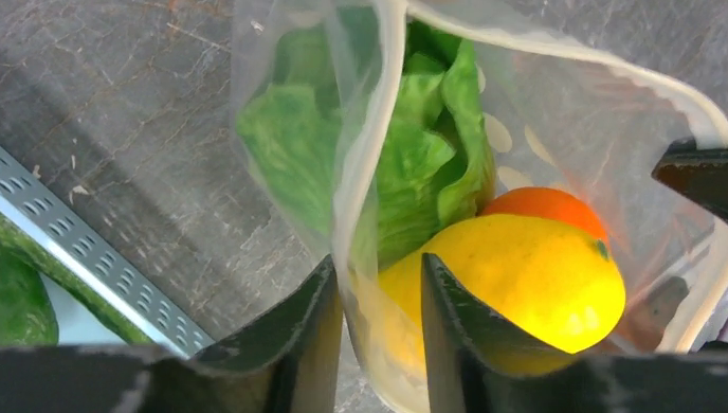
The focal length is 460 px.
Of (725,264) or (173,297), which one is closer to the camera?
(725,264)

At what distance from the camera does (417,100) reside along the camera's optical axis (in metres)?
0.160

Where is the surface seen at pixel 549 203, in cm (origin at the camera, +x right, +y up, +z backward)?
(7.6, 0.1, -18.3)

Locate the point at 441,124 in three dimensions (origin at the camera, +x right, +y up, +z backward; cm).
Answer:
(2.9, 3.0, -16.6)

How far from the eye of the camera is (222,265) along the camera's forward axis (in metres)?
0.324

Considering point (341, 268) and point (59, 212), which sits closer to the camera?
point (341, 268)

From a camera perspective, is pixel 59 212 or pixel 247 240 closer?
pixel 59 212

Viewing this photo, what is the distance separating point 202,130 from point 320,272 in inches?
8.54

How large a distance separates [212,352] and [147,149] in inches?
10.16

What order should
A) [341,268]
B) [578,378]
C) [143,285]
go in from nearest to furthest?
[578,378]
[341,268]
[143,285]

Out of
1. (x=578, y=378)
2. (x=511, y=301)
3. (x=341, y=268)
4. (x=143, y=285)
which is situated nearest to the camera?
(x=578, y=378)

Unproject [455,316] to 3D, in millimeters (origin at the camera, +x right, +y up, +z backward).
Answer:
(18, -22, -91)

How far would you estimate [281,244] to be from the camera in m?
0.335

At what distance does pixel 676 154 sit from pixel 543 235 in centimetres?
5.7

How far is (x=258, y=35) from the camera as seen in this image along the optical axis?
1.008ft

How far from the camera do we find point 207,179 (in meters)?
0.312

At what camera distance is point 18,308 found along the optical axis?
258 millimetres

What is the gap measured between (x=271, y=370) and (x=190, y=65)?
11.02 inches

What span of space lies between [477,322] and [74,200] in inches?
11.27

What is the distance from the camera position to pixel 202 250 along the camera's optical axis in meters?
0.318

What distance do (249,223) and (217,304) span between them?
0.061 metres

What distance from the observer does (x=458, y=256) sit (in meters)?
0.160

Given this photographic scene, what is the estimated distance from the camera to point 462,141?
6.55 inches
